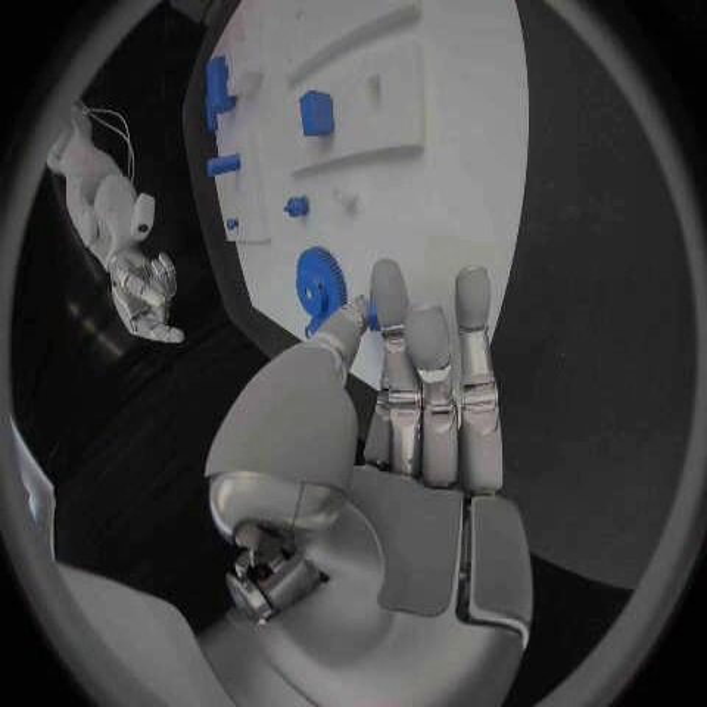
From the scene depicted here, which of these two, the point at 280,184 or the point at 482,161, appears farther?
the point at 280,184

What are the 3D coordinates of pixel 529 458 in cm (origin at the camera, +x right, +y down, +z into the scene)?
(13.8, 6.7, 12.0)

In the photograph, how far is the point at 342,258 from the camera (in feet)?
0.513

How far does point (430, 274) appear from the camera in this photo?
0.415 ft

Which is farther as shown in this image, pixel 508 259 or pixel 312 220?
pixel 312 220

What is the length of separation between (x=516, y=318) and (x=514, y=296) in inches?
0.45

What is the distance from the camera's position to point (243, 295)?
1.016ft

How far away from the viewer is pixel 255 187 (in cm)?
16.8

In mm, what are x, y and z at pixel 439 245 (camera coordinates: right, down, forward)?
(51, -54, 113)

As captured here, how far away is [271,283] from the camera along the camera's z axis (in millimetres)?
236

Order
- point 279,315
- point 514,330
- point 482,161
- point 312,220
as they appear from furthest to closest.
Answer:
point 279,315 → point 312,220 → point 514,330 → point 482,161

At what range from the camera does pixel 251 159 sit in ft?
0.503

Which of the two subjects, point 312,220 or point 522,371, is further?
point 312,220

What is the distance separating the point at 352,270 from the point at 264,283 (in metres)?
0.151

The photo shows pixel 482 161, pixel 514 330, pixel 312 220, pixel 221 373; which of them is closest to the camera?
pixel 482 161

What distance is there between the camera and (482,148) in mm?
73

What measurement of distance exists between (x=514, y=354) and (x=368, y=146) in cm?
13.8

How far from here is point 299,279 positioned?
17.0cm

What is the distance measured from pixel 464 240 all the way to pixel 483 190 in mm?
26

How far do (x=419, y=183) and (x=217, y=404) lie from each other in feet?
3.141

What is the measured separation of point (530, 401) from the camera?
10.9 centimetres

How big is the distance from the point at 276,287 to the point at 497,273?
22.8 centimetres

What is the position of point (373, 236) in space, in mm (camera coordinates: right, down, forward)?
(11, -67, 135)
